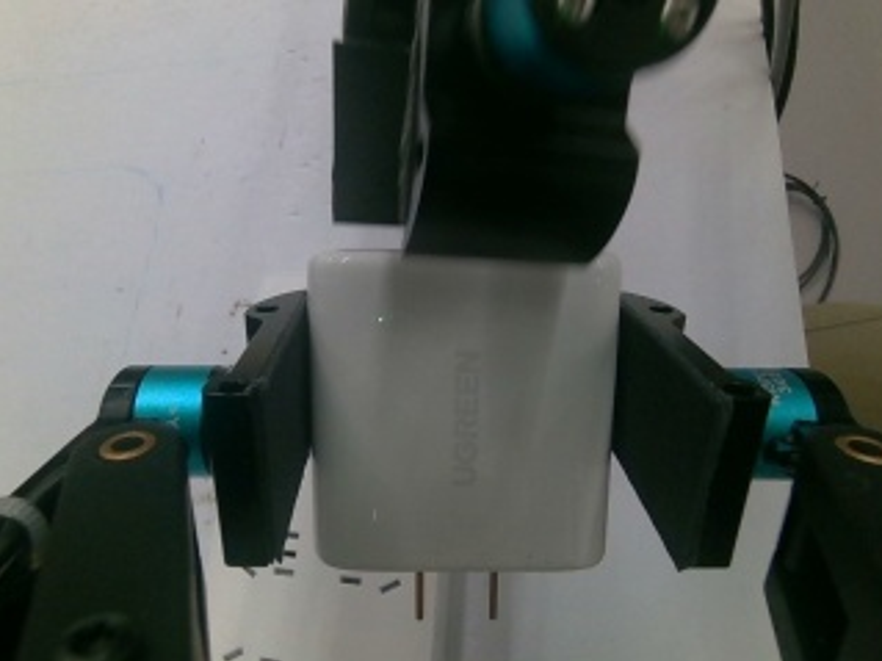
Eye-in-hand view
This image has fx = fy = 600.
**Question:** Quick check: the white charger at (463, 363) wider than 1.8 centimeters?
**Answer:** yes

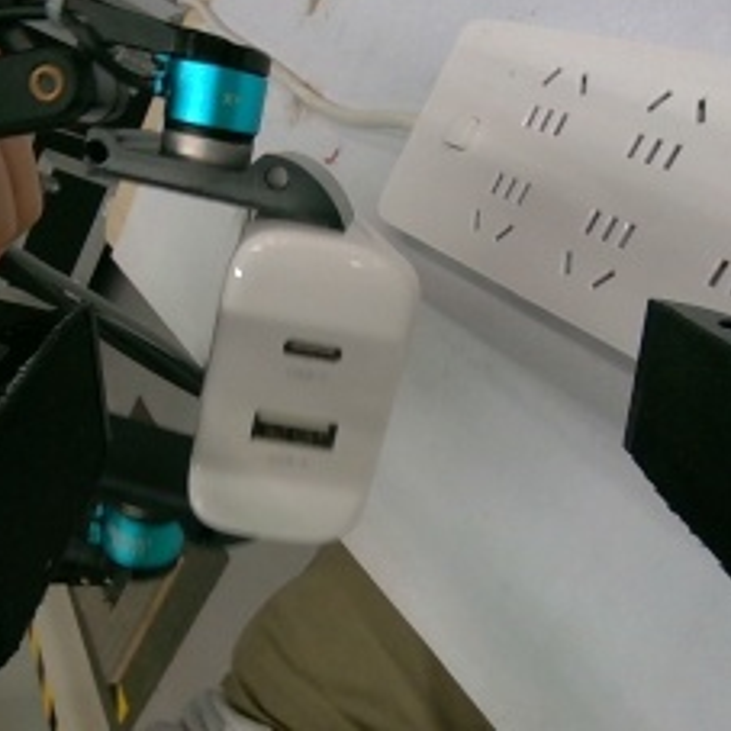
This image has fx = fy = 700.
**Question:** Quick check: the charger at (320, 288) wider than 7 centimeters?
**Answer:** no

